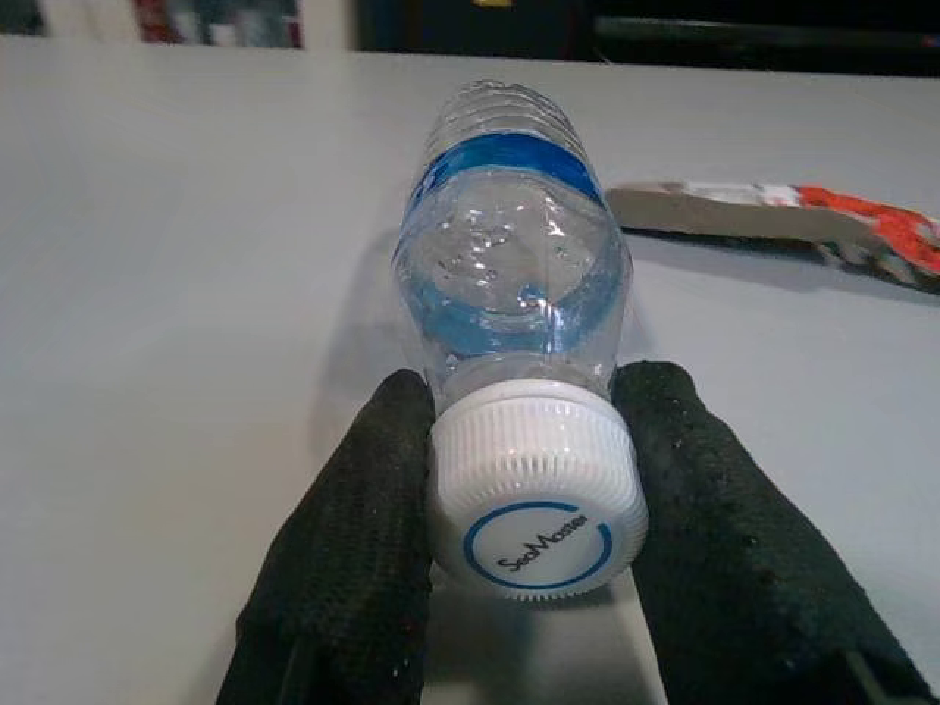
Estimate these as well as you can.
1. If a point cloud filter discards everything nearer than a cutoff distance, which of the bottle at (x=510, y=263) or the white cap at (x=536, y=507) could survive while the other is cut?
the bottle
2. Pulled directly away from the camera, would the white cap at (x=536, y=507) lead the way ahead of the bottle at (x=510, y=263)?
no
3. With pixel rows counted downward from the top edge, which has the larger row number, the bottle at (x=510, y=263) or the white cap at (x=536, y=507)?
the white cap
